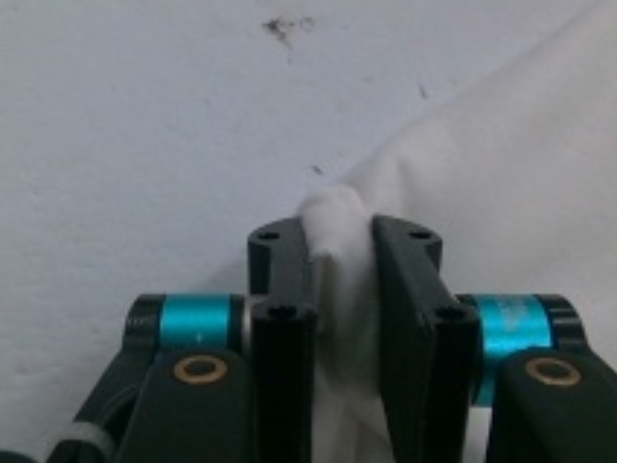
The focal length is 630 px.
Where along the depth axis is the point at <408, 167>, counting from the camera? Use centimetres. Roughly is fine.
That's 13 centimetres.

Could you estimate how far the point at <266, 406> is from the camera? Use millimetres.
Close to 78 millimetres.

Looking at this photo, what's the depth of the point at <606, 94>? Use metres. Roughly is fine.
0.16 metres from the camera.

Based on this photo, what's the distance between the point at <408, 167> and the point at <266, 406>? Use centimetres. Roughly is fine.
Roughly 7 centimetres in a straight line.

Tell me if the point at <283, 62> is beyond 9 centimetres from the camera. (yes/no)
yes

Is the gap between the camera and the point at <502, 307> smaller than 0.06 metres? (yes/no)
no

